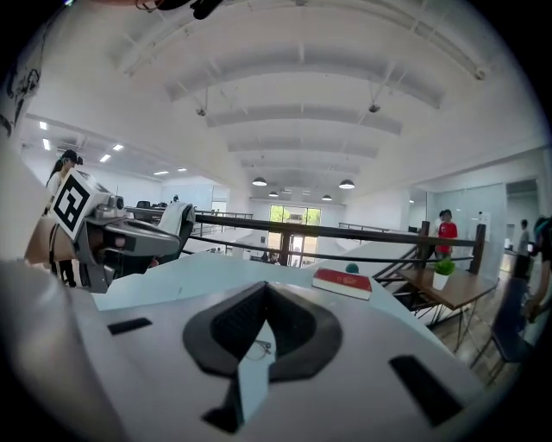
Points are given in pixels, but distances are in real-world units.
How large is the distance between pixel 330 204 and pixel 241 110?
209.31 inches

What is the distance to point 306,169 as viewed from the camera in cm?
537.9

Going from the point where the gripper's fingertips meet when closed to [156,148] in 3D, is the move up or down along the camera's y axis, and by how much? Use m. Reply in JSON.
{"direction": "up", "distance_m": 1.738}

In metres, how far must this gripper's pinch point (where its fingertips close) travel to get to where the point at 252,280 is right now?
0.578

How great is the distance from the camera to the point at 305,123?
10.457ft

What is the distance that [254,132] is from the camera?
12.555 feet

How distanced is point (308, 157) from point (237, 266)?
520.3cm

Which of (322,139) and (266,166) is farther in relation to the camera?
(266,166)

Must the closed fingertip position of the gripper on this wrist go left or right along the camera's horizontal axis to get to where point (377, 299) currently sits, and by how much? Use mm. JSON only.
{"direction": "right", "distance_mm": 485}

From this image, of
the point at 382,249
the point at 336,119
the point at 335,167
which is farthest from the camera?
the point at 335,167

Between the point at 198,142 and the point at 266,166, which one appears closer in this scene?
the point at 198,142

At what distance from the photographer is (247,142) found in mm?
4440

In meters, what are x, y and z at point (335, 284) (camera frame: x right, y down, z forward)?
(0.301, 0.296, 0.522)

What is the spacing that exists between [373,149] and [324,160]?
1.892 metres

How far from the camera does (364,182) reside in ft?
15.391

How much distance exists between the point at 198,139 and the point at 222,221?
378.3cm

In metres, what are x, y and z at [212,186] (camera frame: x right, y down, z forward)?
(-2.626, -1.543, 5.582)

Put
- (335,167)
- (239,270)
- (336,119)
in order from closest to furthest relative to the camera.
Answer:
(239,270), (336,119), (335,167)

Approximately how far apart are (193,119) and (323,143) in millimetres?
4228

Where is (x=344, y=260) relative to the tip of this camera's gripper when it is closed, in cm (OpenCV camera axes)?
(61.3, 27.7, 84.2)

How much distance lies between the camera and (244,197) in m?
6.335

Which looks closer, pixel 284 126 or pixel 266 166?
pixel 284 126

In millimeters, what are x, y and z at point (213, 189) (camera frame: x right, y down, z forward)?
(-2598, -1391, 5632)

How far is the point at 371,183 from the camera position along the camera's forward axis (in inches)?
166.93

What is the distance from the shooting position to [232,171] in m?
5.461

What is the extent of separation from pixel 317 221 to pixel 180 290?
6011mm

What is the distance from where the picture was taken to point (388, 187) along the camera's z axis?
130.47 inches
